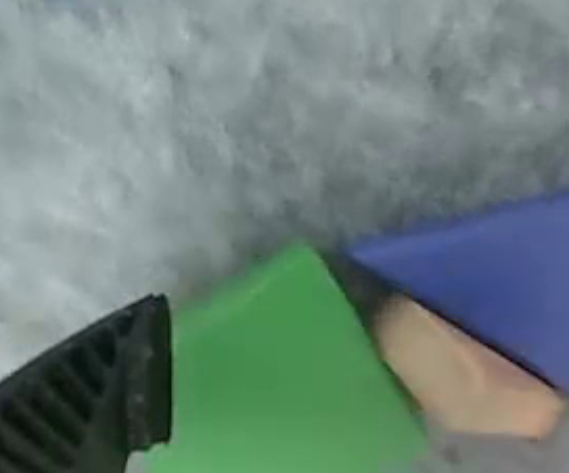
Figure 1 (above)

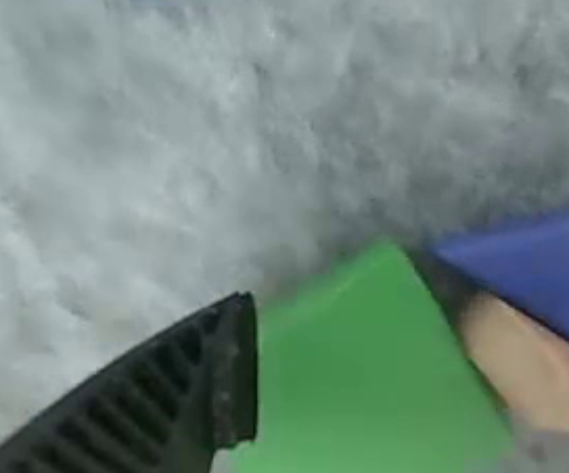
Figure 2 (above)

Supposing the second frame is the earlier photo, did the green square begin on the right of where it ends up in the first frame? yes
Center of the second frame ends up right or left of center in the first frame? left
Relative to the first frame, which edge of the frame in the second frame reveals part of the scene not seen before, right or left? left
